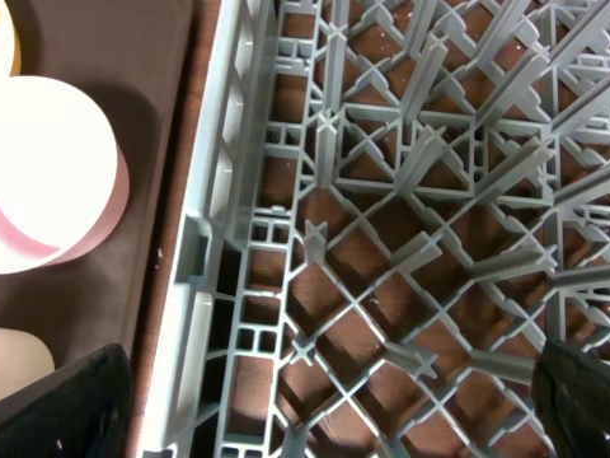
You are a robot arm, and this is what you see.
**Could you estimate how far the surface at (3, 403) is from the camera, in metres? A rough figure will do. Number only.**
0.07

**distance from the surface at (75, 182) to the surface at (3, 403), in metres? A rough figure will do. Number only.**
0.25

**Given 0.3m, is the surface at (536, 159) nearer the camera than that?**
Yes

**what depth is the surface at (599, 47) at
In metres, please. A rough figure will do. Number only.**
0.29

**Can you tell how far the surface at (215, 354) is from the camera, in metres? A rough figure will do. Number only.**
0.23

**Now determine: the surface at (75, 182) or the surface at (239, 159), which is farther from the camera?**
surface at (75, 182)

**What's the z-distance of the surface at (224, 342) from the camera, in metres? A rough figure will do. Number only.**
0.25

